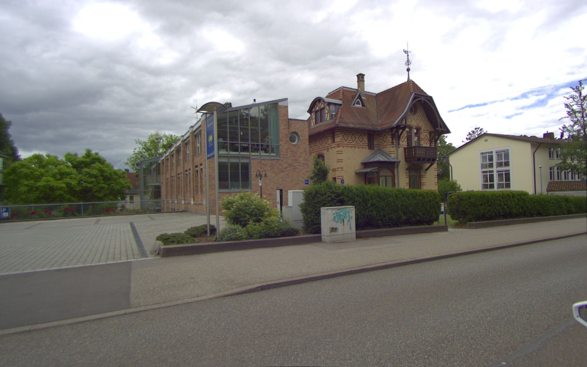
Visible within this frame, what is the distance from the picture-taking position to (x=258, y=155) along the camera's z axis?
19966 millimetres

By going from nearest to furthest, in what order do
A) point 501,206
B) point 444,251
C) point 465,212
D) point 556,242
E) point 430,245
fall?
1. point 444,251
2. point 430,245
3. point 556,242
4. point 465,212
5. point 501,206

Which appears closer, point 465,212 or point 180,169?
point 465,212

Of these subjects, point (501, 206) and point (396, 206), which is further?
point (501, 206)

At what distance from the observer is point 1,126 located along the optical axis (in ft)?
144

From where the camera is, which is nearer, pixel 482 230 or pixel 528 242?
pixel 528 242

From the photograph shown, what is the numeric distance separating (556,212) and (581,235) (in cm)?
996

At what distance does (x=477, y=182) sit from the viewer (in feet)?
154

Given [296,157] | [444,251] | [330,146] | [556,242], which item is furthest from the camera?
[330,146]

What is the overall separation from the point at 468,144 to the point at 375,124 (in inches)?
1221

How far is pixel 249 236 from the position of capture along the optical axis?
879cm

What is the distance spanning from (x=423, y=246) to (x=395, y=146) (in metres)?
17.2

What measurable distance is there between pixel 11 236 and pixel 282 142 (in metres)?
14.5

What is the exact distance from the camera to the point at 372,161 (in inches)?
928

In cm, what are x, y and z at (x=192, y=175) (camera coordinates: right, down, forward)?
(-731, -70, 2131)

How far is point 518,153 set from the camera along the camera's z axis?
136 feet

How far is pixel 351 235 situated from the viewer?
9.64 metres

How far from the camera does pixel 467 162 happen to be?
48.3m

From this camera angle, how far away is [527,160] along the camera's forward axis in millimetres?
40625

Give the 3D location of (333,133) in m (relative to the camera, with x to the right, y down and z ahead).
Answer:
(2.99, -4.00, 24.00)

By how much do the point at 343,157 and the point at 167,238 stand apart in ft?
58.0

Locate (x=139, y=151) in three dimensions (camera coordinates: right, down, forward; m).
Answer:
(-32.33, -6.79, 62.44)

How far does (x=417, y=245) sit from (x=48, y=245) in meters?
10.7
